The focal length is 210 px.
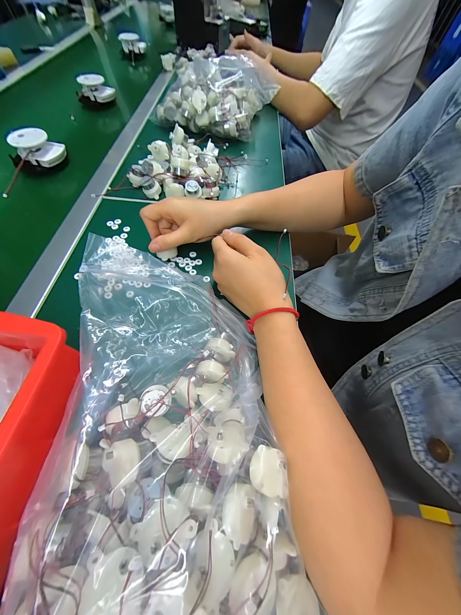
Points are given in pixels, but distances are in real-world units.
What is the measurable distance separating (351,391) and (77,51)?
137.7 centimetres

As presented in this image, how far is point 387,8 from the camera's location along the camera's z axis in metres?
0.441

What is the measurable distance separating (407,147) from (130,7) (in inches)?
73.37

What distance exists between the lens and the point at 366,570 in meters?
0.132

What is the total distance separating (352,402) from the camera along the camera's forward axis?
27.4 centimetres

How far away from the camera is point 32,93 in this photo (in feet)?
2.051

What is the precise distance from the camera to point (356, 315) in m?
0.285

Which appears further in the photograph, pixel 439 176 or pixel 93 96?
pixel 93 96

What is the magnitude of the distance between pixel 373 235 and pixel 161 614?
368mm

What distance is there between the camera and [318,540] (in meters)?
0.148

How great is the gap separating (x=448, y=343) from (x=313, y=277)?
0.329 metres

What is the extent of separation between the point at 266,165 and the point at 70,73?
0.862 meters

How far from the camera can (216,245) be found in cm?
26.4

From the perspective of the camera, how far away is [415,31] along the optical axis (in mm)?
502

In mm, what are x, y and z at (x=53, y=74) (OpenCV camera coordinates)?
(-594, -781, 704)

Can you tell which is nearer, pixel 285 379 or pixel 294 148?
pixel 285 379

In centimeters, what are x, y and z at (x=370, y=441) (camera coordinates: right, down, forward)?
(16.4, 15.7, 24.5)

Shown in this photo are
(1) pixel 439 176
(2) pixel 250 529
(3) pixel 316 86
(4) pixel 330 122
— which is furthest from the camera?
(4) pixel 330 122

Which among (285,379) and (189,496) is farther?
(285,379)

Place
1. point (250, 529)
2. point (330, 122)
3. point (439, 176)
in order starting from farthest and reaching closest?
1. point (330, 122)
2. point (439, 176)
3. point (250, 529)

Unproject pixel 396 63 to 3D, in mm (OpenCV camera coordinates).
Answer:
(428, -630, 542)

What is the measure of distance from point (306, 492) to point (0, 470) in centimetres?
21.7

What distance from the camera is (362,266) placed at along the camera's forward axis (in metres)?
0.287
